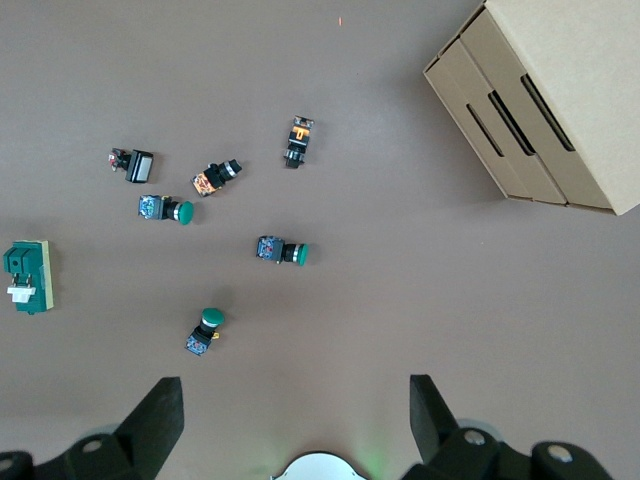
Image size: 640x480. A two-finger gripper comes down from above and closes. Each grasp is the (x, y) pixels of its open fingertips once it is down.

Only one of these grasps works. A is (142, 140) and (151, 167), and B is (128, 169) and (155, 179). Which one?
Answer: B

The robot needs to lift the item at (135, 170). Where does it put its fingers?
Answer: [[136, 188], [150, 145]]

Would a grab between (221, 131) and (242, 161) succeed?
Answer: No

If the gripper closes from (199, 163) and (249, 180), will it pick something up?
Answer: Yes

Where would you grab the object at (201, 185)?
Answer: [[208, 160], [230, 189]]

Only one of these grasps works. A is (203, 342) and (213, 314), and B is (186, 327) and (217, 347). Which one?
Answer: B

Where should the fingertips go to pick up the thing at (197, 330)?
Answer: [[193, 320], [222, 336]]

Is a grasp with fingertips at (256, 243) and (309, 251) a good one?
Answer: Yes

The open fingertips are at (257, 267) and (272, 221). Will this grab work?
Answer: Yes

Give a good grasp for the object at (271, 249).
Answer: [[279, 265], [286, 232]]

